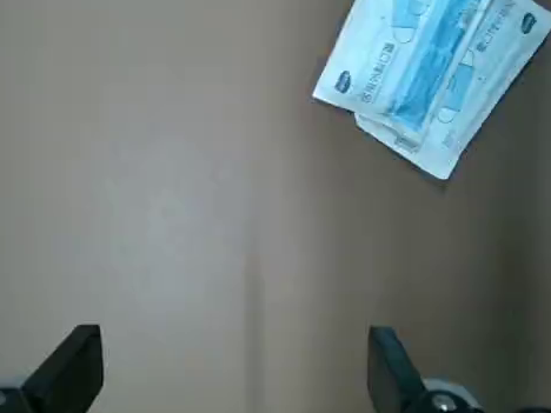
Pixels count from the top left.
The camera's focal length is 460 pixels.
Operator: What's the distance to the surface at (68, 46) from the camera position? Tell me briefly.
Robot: 54.8 cm, roughly.
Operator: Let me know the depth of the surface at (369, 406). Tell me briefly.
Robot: Somewhere near 66.3 cm.
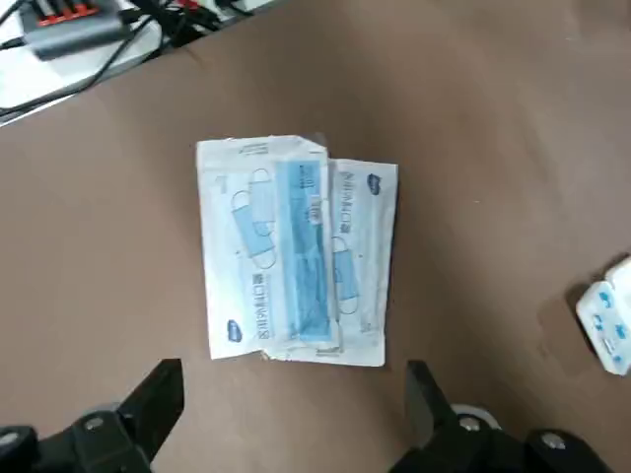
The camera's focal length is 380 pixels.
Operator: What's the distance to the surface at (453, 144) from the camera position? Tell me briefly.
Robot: 49.7 cm, roughly.
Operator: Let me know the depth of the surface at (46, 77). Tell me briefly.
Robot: Somewhere near 42.8 cm.
